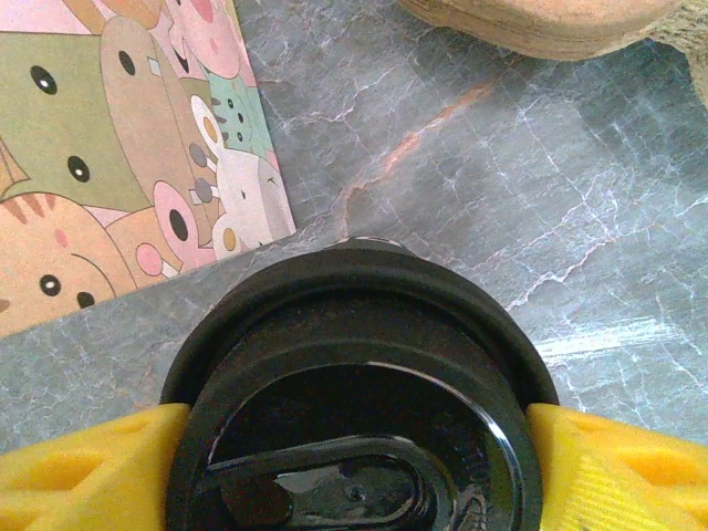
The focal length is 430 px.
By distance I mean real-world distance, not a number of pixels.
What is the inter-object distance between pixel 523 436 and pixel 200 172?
114 mm

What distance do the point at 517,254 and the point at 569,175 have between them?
3.9 centimetres

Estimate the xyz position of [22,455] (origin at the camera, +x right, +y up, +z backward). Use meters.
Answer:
(-0.055, -0.031, -0.070)

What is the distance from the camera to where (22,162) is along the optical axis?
0.077 metres

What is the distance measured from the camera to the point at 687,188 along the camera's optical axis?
0.170m

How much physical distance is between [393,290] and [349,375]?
21mm

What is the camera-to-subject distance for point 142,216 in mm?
103

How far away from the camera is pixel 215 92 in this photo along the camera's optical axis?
158mm

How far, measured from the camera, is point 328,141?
0.195 metres

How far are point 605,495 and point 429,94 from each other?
0.526ft

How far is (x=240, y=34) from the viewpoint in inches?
7.51

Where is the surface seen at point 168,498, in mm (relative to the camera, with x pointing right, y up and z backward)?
(-34, -43, -77)

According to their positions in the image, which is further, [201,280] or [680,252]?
[201,280]

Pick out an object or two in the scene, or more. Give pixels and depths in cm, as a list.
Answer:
- domed lid [354,366]: 7.6 cm

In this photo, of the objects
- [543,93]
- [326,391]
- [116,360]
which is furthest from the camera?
[116,360]

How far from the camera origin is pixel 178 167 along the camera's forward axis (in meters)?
0.123

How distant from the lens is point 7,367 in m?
0.258

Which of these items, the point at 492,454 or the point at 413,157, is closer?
the point at 492,454
